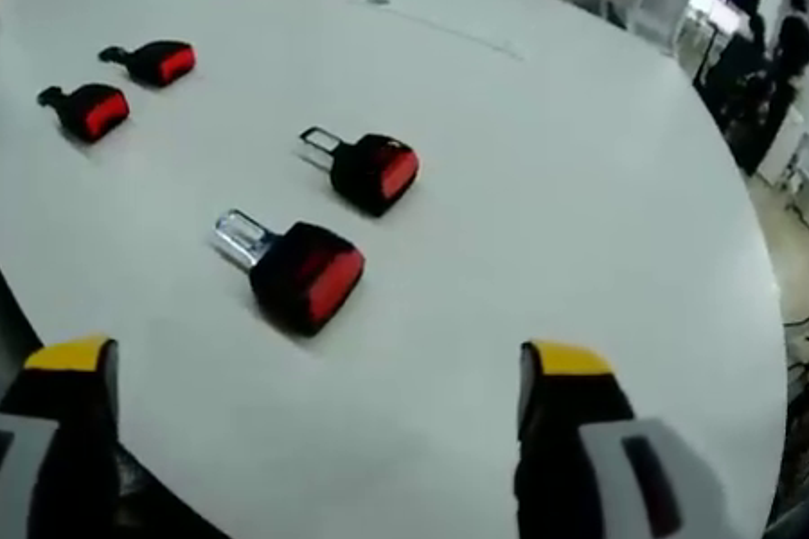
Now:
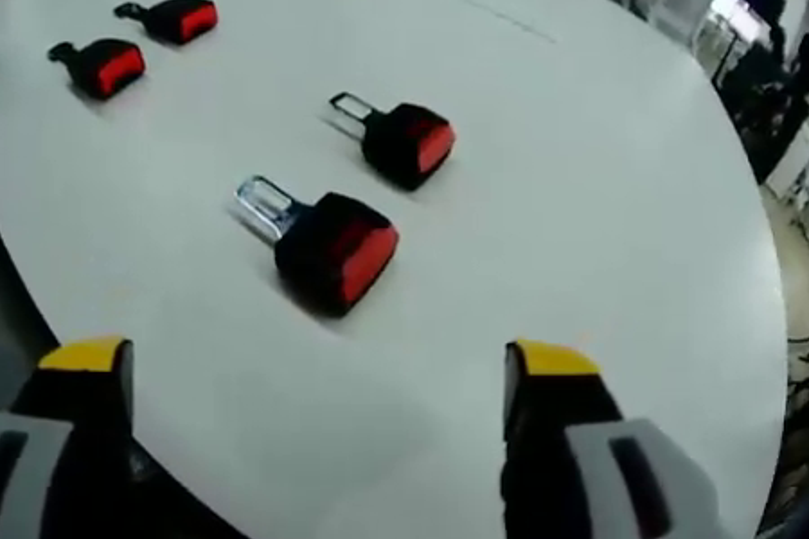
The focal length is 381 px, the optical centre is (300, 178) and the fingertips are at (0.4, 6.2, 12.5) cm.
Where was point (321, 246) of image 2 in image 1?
[288, 272]
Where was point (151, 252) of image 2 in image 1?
[139, 283]
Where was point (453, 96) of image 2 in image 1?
[421, 122]
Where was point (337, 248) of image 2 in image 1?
[302, 274]
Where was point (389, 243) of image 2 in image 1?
[355, 267]
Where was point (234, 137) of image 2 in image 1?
[212, 174]
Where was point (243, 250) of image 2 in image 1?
[222, 279]
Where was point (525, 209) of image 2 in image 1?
[493, 225]
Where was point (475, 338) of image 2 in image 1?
[451, 353]
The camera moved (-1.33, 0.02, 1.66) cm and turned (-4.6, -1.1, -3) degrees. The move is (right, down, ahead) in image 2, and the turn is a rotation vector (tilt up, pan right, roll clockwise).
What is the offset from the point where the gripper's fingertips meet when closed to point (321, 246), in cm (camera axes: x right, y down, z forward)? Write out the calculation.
In image 1: (288, 272)
Lens distortion: small
With the camera's turn undone = (288, 272) rotated by (4.6, 1.1, 3) degrees = (291, 240)
Shift in x = 291 - 321 = -30 px
Pixels from centre = 291 - 300 = -9 px
Depth = (focal length · move right - pixels from centre · move ahead) / shift = (381 · (-1.33) - (-9) · 1.66) / (-30) = (-506.73 - (-14.94)) / (-30) = -491.79 / (-30) = 16.4 cm
Right of the camera = (x - centre x) · depth / focal length = (321 - 300) · 16.4 / 381 = 0.9 cm
Down from the camera = (y - centre y) · depth / focal length = (246 - 178) · 16.4 / 381 = 2.9 cm
From the fingertips = (right, down, depth) - fingertips = (0.9, 2.9, 16.4) - (0.4, 6.2, 12.5) = (0.5, -3.3, 3.9) cm
Would the fingertips close on that exact spot? no
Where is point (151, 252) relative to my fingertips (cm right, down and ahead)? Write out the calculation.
In image 1: (139, 283)
Lens distortion: too large to triangulate
Depth by eye ≈ 19.3 cm
Right of the camera ≈ -8.0 cm
Down from the camera ≈ 4.0 cm
From the fingertips = (right, down, depth) - fingertips = (-8.0, 4.0, 19.3) - (0.4, 6.2, 12.5) = (-8.4, -2.2, 6.8) cm
Would the fingertips close on that exact spot? no
